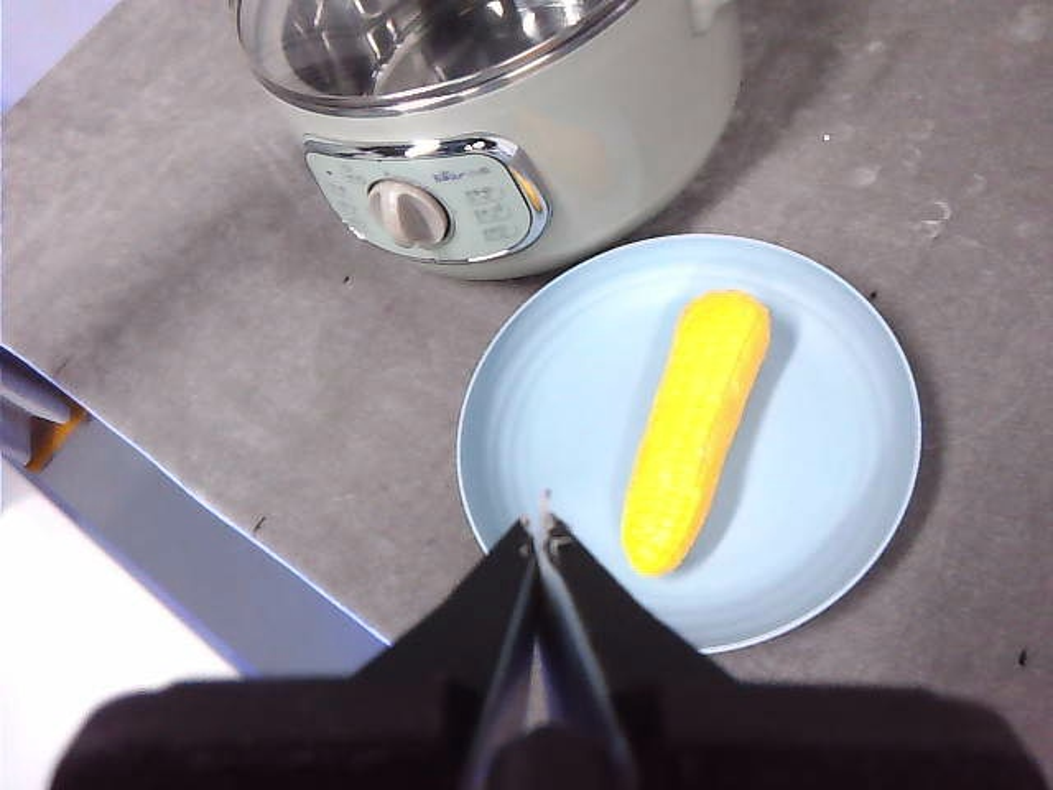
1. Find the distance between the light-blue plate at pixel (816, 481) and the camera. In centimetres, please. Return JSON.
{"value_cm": 31.5}
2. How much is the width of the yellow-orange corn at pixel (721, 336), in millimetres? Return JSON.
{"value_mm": 36}
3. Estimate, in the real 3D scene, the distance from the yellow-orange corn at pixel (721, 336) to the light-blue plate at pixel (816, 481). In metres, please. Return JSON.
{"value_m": 0.073}
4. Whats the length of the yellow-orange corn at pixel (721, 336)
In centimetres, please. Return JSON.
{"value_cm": 12.9}
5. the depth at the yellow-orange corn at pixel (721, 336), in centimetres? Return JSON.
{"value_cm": 32.0}
